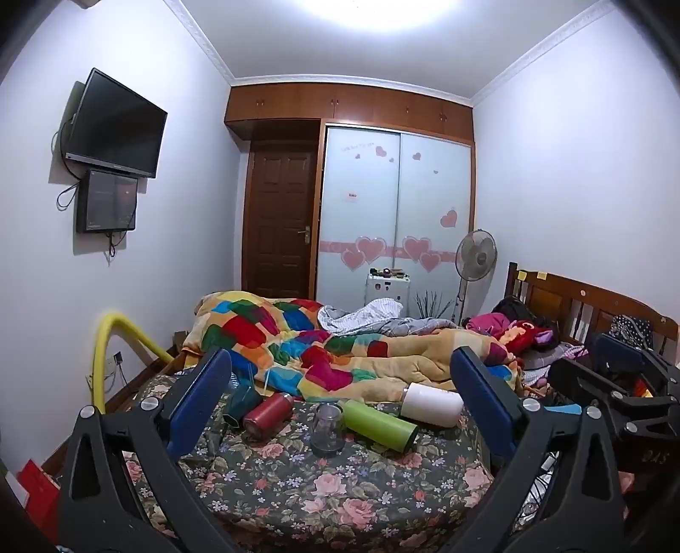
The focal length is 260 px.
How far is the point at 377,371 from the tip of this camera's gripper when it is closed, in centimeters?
85.6

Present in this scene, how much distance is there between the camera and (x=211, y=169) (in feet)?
7.047

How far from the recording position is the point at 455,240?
241.7 centimetres

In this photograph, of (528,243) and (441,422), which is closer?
(441,422)

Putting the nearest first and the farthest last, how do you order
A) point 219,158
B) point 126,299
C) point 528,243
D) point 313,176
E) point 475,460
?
point 475,460, point 126,299, point 528,243, point 219,158, point 313,176

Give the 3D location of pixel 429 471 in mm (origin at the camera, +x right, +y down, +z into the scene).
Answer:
(170, 379, 375)

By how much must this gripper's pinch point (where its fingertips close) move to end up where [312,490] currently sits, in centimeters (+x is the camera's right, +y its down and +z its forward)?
(-4.8, 34.0, 20.7)

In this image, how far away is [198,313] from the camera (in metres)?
1.146

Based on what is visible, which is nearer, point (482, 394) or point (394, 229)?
point (482, 394)

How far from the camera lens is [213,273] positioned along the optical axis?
8.111 feet

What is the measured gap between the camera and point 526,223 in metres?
1.539

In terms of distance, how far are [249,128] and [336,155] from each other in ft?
3.466

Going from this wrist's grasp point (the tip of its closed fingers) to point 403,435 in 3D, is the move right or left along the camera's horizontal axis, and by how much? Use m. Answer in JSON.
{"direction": "right", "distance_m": 0.120}

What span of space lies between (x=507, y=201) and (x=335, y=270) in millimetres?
1677

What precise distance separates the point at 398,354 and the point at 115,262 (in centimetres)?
151.4

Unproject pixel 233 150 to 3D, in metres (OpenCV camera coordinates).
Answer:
(-1.220, -1.410, 2.565)

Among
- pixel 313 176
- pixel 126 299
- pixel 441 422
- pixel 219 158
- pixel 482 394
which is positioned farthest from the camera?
pixel 313 176

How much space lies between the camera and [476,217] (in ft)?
7.650

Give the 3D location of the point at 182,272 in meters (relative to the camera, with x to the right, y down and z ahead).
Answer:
(-1.279, -0.019, 1.855)

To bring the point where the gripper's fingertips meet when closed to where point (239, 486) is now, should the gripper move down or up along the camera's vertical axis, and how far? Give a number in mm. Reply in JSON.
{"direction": "down", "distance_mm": 337}

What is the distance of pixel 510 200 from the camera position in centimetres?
173.5

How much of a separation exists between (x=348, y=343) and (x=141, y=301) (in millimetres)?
1321

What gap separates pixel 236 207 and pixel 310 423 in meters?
2.934

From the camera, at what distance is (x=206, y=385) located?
87 mm

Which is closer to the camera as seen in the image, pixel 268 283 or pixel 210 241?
pixel 210 241

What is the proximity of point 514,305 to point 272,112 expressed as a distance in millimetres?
2637

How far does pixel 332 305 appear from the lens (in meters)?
2.518
